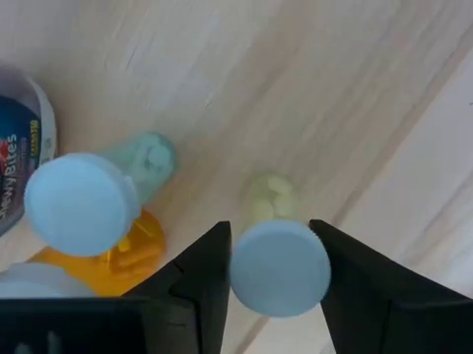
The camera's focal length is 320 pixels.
Operator: If a flashlight at the orange vial near (123,258) were aimed straight at the small yellow vial near (265,197), which way across the photo would its beam point, right or left?
Robot: Right.
Operator: If the gripper moved right, as seen from its wrist camera, would that carry it toward the orange vial near (123,258)?
Robot: No.
Operator: Scanning the photo from top to bottom, which of the small yellow vial near (265,197) or the white cap near (281,267) would you reach first?
Robot: The small yellow vial.
Operator: Leaving out the nearer of the orange vial near (123,258) and the white cap near (281,267) to the camera, is the white cap near (281,267) the one left?
Robot: No.
Operator: If you rotated the image a full 360 degrees, which side of the white cap near (281,267) would the teal vial near (150,156) be on, left or right?
Robot: Left.
Operator: Cutting the photo along a vertical line between the small yellow vial near (265,197) and the teal vial near (150,156), which half, left or right, would the teal vial near (150,156) end up in?
Robot: Left.
